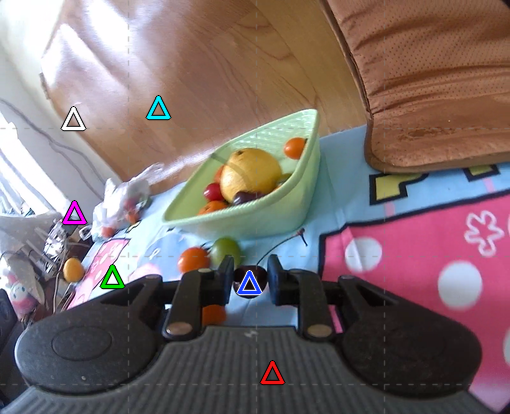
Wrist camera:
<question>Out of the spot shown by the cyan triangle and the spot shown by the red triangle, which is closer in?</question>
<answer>spot shown by the red triangle</answer>
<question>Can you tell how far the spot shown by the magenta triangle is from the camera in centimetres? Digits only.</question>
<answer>71.1</answer>
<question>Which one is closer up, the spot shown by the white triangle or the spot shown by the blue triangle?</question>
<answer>spot shown by the blue triangle</answer>
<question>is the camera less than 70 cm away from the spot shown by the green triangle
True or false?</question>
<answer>True.</answer>
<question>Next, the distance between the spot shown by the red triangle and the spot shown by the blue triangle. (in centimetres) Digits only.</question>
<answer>9.0</answer>
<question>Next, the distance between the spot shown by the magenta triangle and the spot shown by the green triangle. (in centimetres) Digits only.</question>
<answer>54.3</answer>
